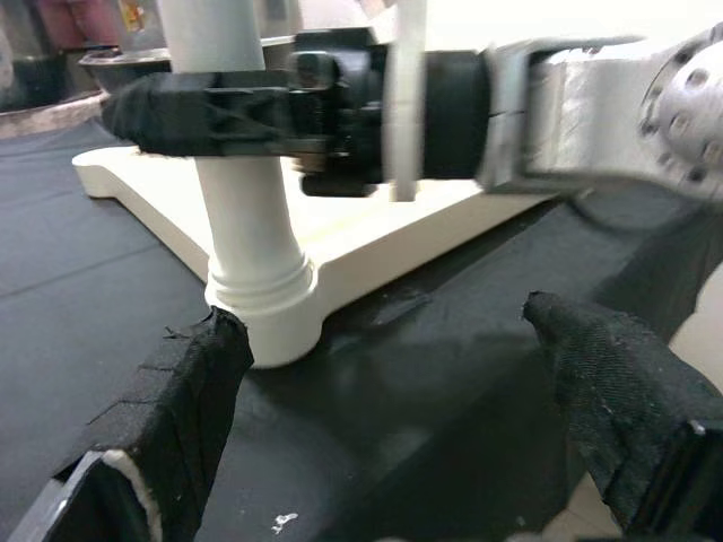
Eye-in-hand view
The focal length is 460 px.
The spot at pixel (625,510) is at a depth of 7.1 cm.
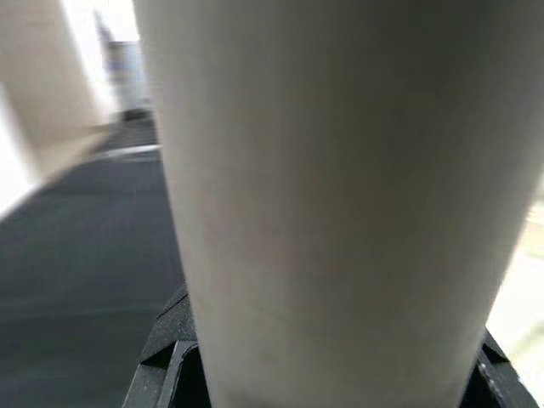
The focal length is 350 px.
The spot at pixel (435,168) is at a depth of 4.0 cm.
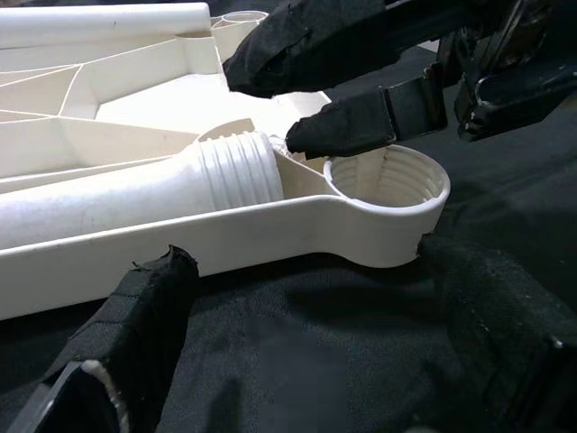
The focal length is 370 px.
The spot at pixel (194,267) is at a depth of 10.2 cm.
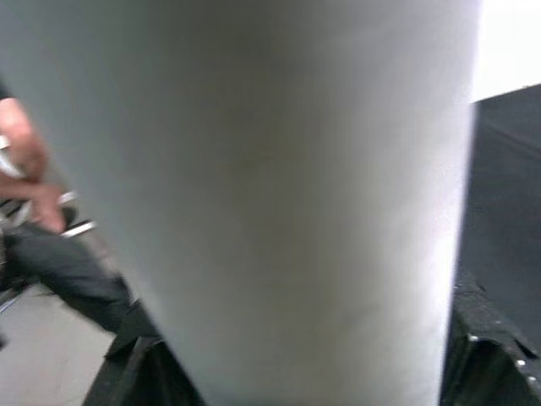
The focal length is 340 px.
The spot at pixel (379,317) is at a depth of 4.9 cm.
